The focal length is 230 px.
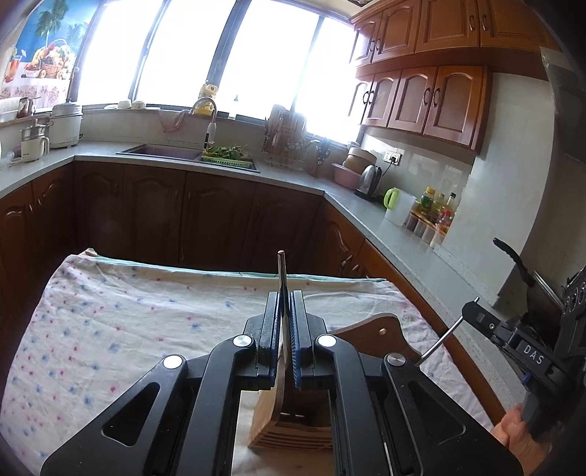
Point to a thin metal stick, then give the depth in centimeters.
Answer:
(281, 265), 14.0 centimeters

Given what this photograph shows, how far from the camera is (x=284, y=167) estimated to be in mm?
1471

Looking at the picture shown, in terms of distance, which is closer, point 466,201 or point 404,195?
point 466,201

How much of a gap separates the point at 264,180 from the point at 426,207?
0.87 metres

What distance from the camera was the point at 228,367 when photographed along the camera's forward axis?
63 mm

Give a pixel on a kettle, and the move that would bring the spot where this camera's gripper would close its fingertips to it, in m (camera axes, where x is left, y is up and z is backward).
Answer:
(368, 177), offset (-0.525, 0.416, -1.138)

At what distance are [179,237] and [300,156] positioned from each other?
36.36 inches

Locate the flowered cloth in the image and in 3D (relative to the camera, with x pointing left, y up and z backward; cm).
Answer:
[147,314], at (20.5, -11.3, -28.7)

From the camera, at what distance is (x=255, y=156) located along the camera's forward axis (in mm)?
1445

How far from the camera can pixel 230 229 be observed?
1.18 m

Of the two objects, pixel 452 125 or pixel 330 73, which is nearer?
pixel 452 125

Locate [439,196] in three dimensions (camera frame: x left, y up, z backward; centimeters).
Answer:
(-83.4, 23.5, -97.1)

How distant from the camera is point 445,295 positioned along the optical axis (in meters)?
0.49

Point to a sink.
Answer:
(161, 151)

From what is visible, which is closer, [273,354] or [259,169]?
[273,354]

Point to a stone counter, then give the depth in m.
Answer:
[387, 235], 0.790 m

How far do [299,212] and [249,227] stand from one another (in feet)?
0.90

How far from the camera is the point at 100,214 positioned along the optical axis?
95.4cm

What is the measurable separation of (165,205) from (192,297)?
858 millimetres

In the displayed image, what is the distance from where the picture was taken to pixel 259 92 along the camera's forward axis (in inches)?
57.75

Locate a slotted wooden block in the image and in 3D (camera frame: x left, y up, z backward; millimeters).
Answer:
(293, 424), at (-8, -130, -122)

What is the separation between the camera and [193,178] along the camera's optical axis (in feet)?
3.30

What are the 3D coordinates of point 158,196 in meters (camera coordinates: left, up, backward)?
(0.623, 0.223, -1.002)
